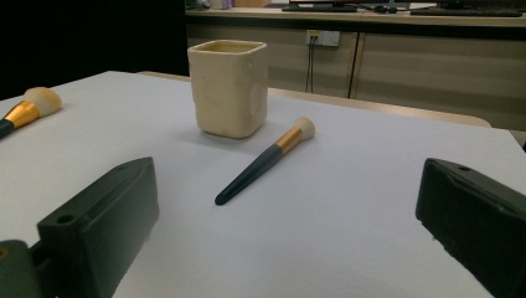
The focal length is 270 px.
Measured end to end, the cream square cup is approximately 13 cm.
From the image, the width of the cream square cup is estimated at 10 cm.
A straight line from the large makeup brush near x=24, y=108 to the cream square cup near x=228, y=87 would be 32 cm long.
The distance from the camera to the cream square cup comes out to 31 cm.
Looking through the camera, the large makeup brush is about 39 cm away.
